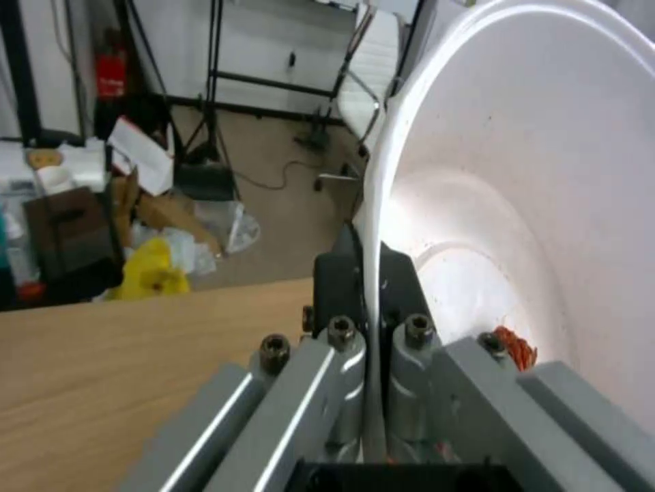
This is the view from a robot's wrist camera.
camera range to the surface at column 71, row 350 = 49 centimeters
nearer item, the surface at column 83, row 240 vs the surface at column 108, row 68 = The surface at column 83, row 240
distance from camera to the surface at column 400, row 361 = 9 centimeters
lens-to-surface at column 266, row 190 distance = 231 centimeters
distance camera to the surface at column 630, row 408 = 19 centimeters
depth of the surface at column 461, row 174 = 21 centimeters
